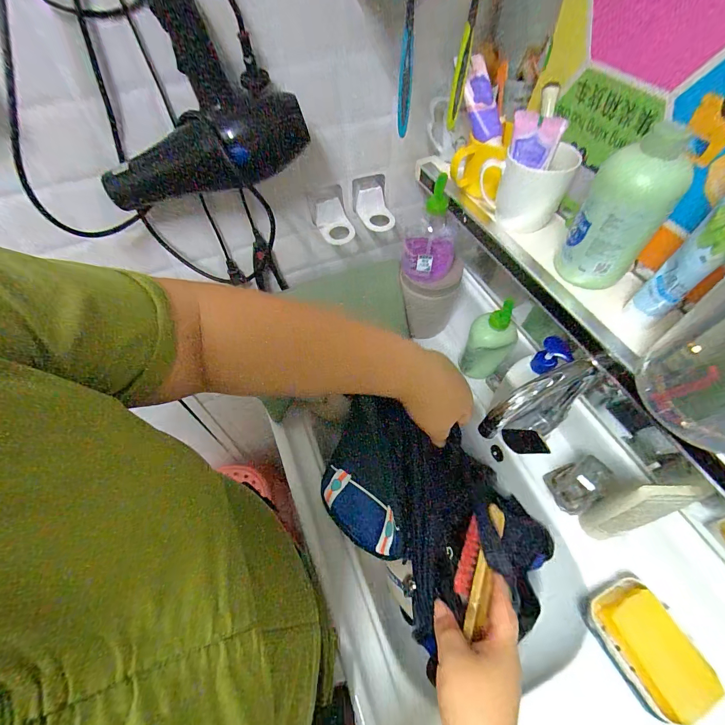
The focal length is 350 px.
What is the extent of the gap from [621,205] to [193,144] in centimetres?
43.7

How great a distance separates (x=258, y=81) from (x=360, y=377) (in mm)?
352

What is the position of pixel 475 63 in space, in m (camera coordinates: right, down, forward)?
(0.138, -0.364, 0.431)

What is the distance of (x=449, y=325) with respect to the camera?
2.382 feet

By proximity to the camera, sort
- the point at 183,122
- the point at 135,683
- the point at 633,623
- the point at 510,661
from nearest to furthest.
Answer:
the point at 135,683, the point at 510,661, the point at 183,122, the point at 633,623

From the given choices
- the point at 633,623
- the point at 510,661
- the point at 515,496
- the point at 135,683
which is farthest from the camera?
the point at 515,496

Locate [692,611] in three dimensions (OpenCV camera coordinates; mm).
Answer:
(410, 310, 439)

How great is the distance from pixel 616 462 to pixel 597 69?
479mm

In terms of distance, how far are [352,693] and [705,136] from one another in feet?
2.145

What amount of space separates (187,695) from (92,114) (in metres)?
0.521

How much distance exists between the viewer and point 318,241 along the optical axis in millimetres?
623

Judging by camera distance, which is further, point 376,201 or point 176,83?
point 376,201

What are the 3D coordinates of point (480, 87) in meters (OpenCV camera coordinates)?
(0.140, -0.328, 0.421)

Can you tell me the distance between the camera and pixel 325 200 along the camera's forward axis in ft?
1.850

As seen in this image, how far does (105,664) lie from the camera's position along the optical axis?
6.45 inches

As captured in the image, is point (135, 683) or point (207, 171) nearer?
point (135, 683)

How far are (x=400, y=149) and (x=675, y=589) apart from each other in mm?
711

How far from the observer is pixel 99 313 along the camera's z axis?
0.728ft

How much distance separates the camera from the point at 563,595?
504 mm

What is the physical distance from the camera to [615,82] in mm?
342

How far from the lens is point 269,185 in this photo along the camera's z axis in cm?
51.2

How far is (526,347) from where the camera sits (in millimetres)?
606

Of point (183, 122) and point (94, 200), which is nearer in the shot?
point (183, 122)
